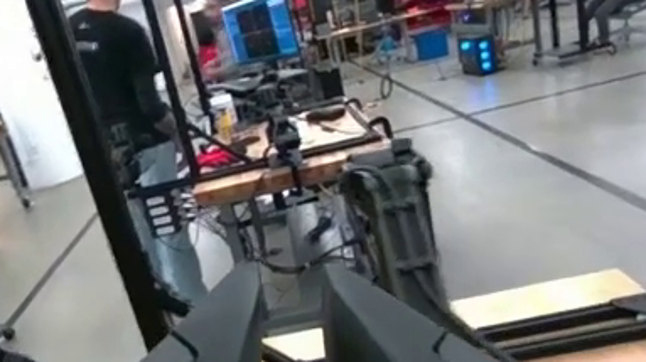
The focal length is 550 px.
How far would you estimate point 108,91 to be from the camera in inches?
83.76

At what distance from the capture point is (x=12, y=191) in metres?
5.649

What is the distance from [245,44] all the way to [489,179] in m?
1.819

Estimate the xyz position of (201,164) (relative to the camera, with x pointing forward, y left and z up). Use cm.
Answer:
(229.7, 52.4, 7.3)

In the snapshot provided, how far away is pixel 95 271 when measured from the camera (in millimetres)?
3507

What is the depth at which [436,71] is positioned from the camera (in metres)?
6.901

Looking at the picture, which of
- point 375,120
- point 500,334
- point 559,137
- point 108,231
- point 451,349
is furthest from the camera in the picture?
point 559,137

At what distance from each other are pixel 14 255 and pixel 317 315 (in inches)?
123.34

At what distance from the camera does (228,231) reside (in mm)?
2092

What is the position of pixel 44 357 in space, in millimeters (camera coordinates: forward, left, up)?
(2613, 1429, -912)

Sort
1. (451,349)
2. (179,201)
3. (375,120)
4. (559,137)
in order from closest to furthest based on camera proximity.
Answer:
(451,349)
(179,201)
(375,120)
(559,137)

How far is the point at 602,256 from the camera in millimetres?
2652

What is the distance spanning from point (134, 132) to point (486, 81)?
4831 millimetres

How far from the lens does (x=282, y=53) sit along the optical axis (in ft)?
11.144

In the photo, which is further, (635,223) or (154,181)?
(635,223)

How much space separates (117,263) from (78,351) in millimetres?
2256

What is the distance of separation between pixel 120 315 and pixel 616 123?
366.7 centimetres

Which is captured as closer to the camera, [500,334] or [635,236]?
[500,334]

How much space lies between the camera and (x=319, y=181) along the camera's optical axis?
2.038 m

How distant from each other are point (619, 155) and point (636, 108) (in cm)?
98.8

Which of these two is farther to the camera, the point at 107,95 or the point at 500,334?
the point at 107,95

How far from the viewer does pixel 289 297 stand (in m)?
2.362

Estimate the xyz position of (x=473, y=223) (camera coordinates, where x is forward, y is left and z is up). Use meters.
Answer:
(3.194, -0.823, -0.237)
